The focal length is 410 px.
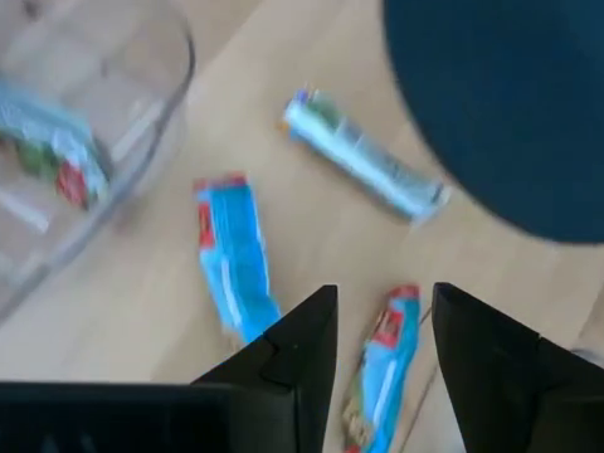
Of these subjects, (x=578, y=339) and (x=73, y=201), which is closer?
(x=73, y=201)

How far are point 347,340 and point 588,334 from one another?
0.766ft

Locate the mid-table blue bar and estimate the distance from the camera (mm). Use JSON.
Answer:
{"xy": [381, 366], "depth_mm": 281}

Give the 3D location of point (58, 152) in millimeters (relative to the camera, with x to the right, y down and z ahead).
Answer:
(-142, -43, 249)

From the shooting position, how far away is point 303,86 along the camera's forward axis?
311 millimetres

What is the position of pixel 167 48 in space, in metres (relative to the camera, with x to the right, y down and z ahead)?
(-0.093, -0.124, 0.292)

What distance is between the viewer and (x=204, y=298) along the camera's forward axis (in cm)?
28.3

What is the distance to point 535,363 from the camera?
0.060 meters

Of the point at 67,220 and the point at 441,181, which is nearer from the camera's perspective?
the point at 67,220

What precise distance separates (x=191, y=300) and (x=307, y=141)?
5.46 inches

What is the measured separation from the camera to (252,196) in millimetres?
273

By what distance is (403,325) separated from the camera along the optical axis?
11.23 inches

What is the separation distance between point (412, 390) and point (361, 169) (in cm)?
17.5

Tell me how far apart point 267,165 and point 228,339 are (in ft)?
0.409

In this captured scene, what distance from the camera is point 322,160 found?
30.8 cm

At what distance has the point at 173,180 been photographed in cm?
28.5

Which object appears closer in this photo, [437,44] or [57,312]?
[57,312]

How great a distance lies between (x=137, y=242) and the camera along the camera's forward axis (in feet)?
0.909
